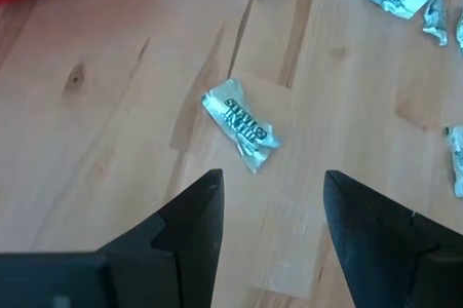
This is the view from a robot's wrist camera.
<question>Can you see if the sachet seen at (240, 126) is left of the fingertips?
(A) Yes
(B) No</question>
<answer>A</answer>
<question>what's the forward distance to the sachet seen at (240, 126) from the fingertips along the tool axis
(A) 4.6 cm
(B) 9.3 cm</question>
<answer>B</answer>
